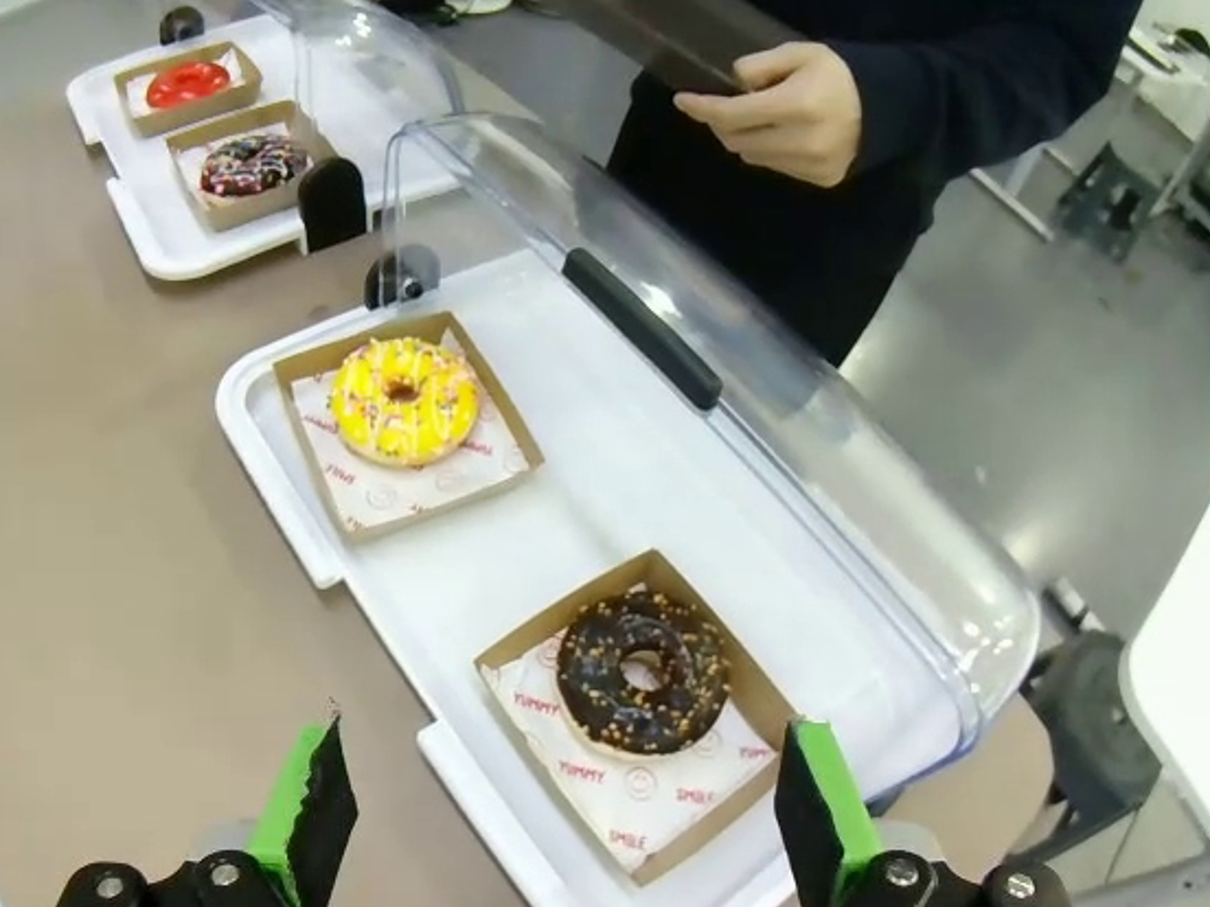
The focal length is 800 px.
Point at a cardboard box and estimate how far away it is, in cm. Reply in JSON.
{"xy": [761, 706], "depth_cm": 42.1}
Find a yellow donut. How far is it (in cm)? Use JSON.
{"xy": [402, 393], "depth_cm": 50.9}
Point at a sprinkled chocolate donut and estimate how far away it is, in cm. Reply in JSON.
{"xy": [630, 721], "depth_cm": 39.4}
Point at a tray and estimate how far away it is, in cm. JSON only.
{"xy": [178, 250], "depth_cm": 57.4}
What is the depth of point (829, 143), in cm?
35.6
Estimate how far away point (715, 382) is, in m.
0.294
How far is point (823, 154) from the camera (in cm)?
35.9
